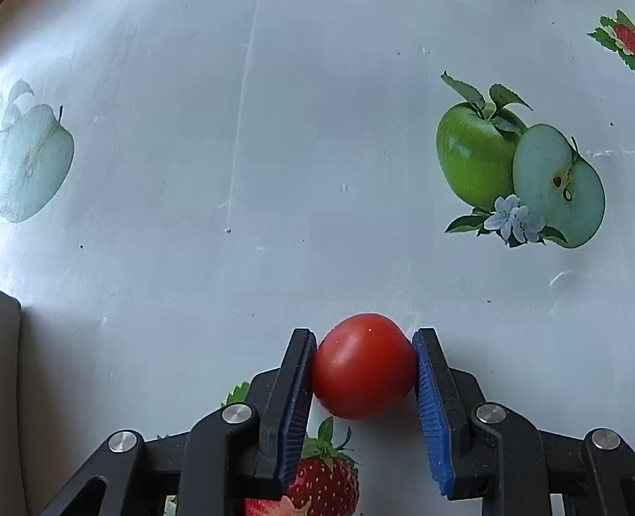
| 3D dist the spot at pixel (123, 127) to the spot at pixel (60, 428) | 12.7 cm |
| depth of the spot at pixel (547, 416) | 11.8 cm |
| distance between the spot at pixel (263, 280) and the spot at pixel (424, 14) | 15.5 cm |
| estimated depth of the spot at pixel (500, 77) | 16.1 cm |
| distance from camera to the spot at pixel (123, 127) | 15.0 cm |
